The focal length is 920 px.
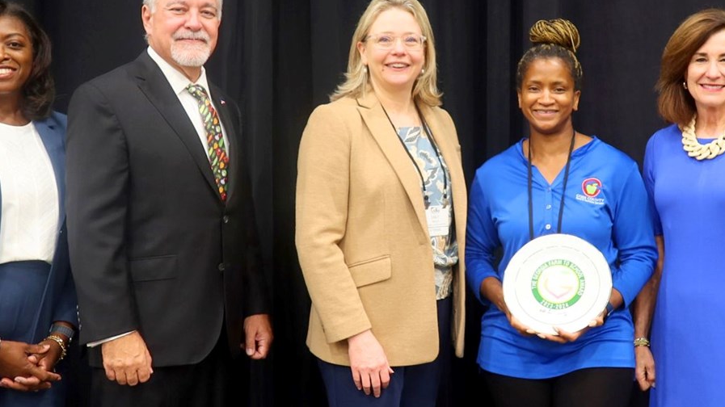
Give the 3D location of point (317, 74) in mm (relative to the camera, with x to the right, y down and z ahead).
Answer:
(-149, -429, 3071)

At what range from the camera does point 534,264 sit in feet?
7.49

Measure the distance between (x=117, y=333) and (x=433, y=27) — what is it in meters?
1.51

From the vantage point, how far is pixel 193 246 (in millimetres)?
2292

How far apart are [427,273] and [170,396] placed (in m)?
0.70

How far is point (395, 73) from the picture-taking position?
2.40m

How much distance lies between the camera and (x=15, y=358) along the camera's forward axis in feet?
7.68

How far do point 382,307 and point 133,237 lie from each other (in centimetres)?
63

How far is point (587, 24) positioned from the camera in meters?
3.09

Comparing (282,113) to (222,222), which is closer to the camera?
(222,222)

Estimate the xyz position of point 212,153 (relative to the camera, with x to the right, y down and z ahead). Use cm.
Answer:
(-38, -13, 237)

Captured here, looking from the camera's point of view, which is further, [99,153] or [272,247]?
[272,247]

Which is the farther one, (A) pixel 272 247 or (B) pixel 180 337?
(A) pixel 272 247

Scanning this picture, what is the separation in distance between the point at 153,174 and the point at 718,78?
1.44 m

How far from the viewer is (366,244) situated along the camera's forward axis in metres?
2.32

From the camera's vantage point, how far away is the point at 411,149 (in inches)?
95.2

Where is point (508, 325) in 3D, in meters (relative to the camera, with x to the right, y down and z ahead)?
(0.38, 0.32, 2.38)

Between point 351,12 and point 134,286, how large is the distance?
4.28 feet

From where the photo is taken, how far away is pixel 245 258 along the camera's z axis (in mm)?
2512

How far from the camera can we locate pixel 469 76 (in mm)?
3114

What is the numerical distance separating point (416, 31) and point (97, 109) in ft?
2.74
